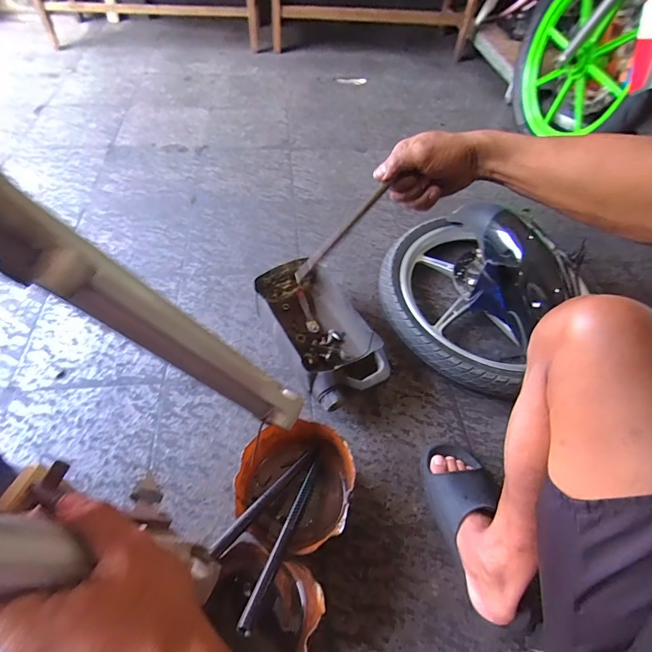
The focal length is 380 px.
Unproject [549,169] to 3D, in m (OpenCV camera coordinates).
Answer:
(0.233, -0.164, 0.399)

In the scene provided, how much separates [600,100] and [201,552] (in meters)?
1.571

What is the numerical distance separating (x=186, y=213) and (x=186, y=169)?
218 mm

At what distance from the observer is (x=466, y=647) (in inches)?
21.40

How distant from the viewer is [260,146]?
129.4 centimetres

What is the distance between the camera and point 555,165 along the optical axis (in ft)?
1.296

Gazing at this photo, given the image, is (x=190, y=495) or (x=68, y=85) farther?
(x=68, y=85)

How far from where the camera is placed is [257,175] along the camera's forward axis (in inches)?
47.38

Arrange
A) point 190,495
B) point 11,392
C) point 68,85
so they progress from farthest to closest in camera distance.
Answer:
point 68,85, point 11,392, point 190,495

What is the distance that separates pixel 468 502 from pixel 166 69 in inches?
75.69

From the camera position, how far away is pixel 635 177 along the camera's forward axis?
360 millimetres

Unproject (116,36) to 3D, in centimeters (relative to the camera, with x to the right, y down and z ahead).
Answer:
(-99.0, -136.8, 178.1)

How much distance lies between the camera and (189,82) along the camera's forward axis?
5.214ft

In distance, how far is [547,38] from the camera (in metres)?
1.269

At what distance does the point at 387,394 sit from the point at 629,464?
44.8 centimetres

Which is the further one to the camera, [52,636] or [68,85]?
[68,85]

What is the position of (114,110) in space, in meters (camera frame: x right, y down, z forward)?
(-0.768, -0.781, 1.365)

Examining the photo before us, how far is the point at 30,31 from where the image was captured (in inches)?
68.35

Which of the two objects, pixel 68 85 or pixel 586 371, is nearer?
pixel 586 371

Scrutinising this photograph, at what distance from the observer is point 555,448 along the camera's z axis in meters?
0.398

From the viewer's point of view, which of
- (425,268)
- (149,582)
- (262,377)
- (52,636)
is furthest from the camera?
(425,268)

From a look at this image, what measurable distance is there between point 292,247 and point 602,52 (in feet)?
3.650

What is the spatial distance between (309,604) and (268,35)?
2243 millimetres
